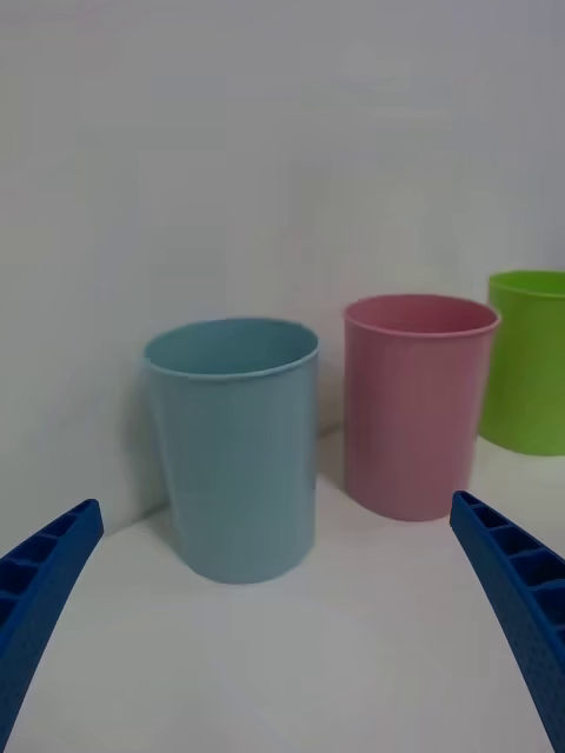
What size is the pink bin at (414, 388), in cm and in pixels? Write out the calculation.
Actual span ≈ 26.6 cm
Edge pixels: (422, 295), (422, 519)
Span in pixels = 519 - 295 = 224 px
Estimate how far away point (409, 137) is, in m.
0.617
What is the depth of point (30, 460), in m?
0.449
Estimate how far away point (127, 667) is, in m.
0.374
